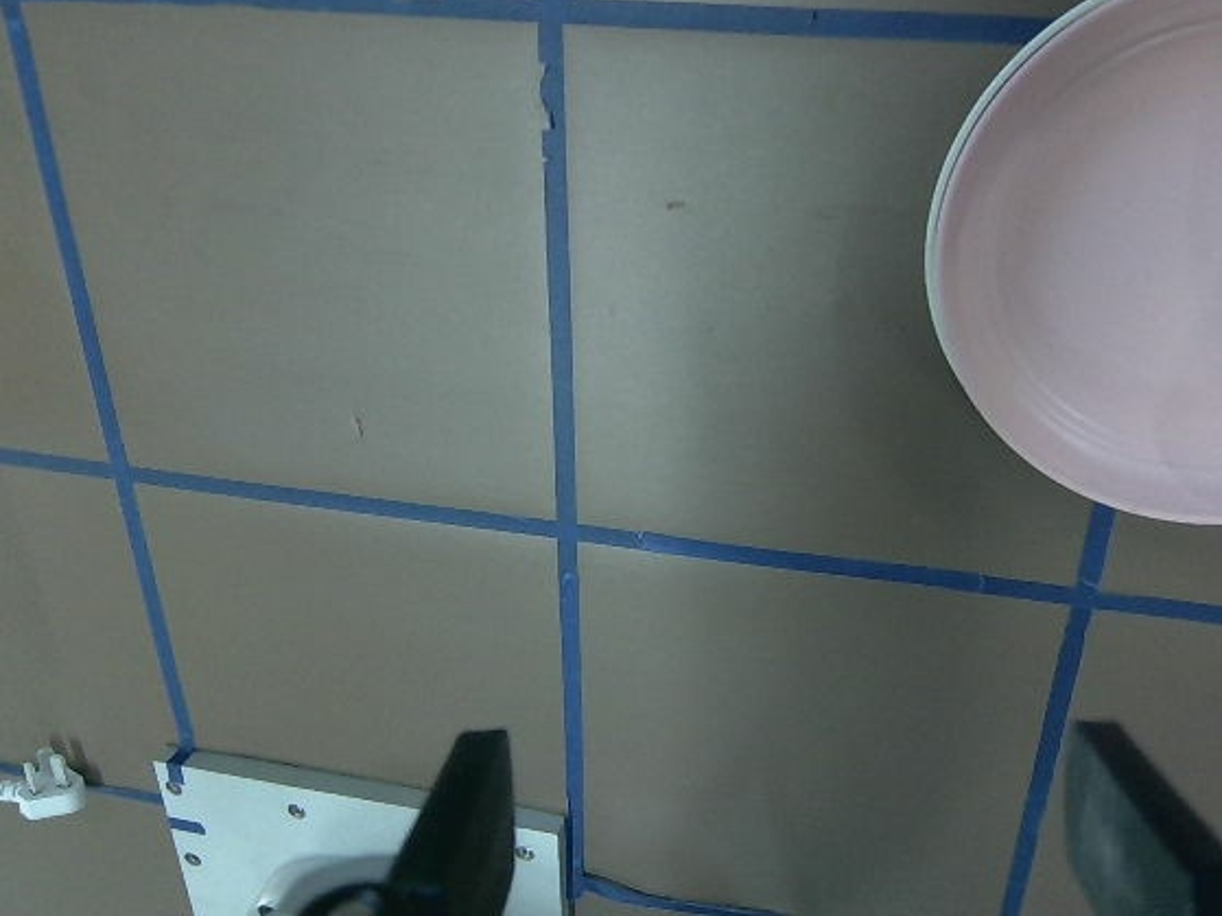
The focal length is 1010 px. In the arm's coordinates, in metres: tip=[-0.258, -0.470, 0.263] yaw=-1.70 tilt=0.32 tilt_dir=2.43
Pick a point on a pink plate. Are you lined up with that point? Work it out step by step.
Pink plate: at (1164, 228)
Spot straight below the gripper: (860, 284)
Gap right in the image: about 0.111 m
Gap up in the image: about 0.028 m
Image right, in the arm's axes = (cos(yaw), sin(yaw)) = (cos(-1.70), sin(-1.70)) = (-0.129, -0.992)
Image up, in the arm's axes = (-sin(yaw), cos(yaw)) = (0.992, -0.129)
Move = gap right * image right + gap up * image up = 0.111 * (-0.129, -0.992) + 0.028 * (0.992, -0.129) = (0.013, -0.114) m
Target = tip + move = (-0.258, -0.470) + (0.013, -0.114) = (-0.245, -0.584) m
Length of the move = sqrt(0.013^2 + (-0.114)^2) = 0.115 m
Lined up (within 0.02 m)? 0.115 >= 0.02, so no
